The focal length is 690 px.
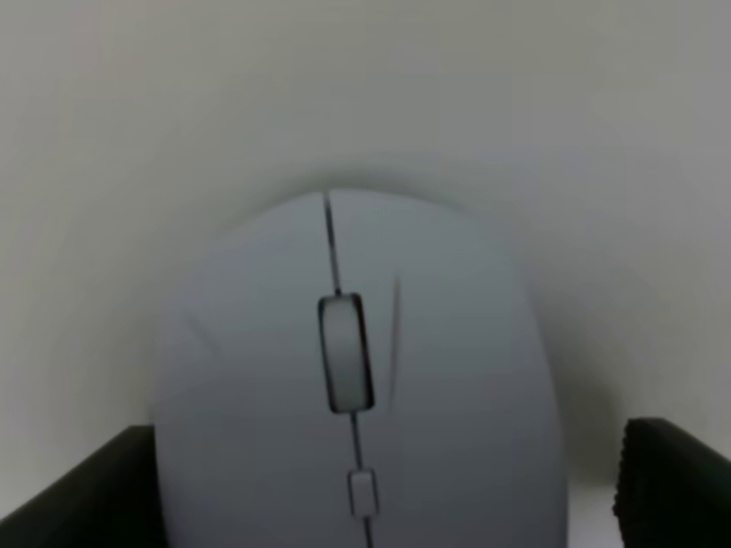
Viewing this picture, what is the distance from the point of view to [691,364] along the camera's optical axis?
120 mm

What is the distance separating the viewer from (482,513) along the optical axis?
96mm

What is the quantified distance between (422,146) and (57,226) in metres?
0.058

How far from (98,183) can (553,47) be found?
0.072 meters

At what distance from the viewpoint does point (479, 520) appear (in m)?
0.096

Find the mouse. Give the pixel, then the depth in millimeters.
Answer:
[355, 378], 99 millimeters

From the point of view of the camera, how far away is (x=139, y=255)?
4.38 inches

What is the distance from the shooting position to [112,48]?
0.101 m

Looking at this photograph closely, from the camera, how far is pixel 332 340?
99mm

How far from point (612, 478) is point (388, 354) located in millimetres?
55

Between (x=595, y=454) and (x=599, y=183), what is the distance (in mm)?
48

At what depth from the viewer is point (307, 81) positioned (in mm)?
105

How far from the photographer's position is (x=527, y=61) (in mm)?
105

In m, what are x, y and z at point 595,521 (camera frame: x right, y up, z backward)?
(0.040, -0.044, -0.126)

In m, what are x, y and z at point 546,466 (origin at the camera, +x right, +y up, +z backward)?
(0.024, -0.026, -0.097)
